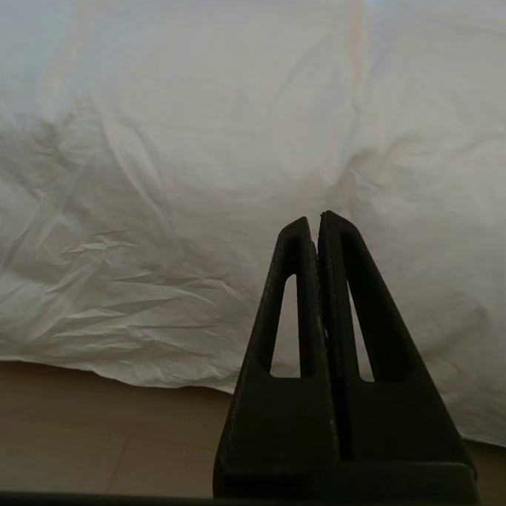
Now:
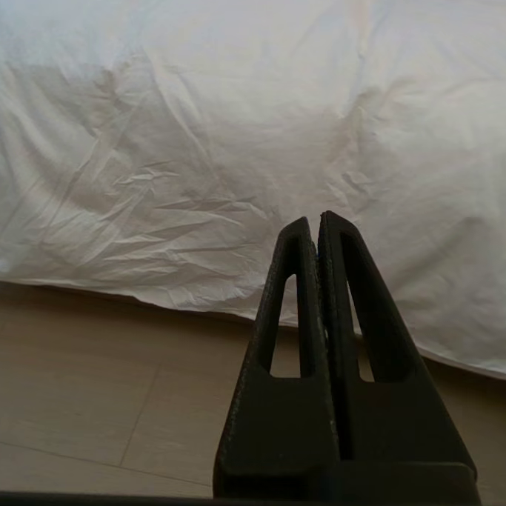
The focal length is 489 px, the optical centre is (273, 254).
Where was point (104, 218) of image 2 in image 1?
[52, 290]
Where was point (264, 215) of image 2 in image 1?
[239, 296]
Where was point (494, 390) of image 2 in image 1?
[503, 458]
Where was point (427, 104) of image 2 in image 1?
[435, 168]
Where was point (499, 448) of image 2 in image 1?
out of view
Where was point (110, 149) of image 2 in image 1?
[56, 212]
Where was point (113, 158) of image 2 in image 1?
[60, 224]
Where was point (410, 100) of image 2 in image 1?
[414, 163]
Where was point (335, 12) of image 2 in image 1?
[324, 49]
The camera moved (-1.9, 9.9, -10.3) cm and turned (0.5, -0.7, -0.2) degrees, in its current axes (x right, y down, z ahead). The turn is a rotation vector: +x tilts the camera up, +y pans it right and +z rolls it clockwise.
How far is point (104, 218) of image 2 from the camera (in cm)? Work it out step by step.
Same point in image 1: (52, 290)
Lens distortion: small
With the camera's turn undone = (52, 290) rotated by (-0.5, 0.7, 0.2) degrees = (59, 293)
Parallax in y = 293 - 218 = 75 px
Pixels from centre = 293 - 254 = 39 px
Depth = (focal length * move down - pixels from centre * move ahead) / parallax = (489 * 9.9 - 39 * (-10.3)) / 75 = (4841.1 - (-401.7)) / 75 = 5242.8 / 75 = 69.9 cm
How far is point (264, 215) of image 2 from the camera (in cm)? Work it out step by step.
Same point in image 1: (239, 296)
Lens distortion: small
With the camera's turn undone = (239, 296) rotated by (-0.5, 0.7, 0.2) degrees = (245, 300)
Parallax in y = 300 - 215 = 85 px
Pixels from centre = 300 - 254 = 46 px
Depth = (focal length * move down - pixels from centre * move ahead) / parallax = (489 * 9.9 - 46 * (-10.3)) / 85 = (4841.1 - (-473.8)) / 85 = 5314.9 / 85 = 62.5 cm
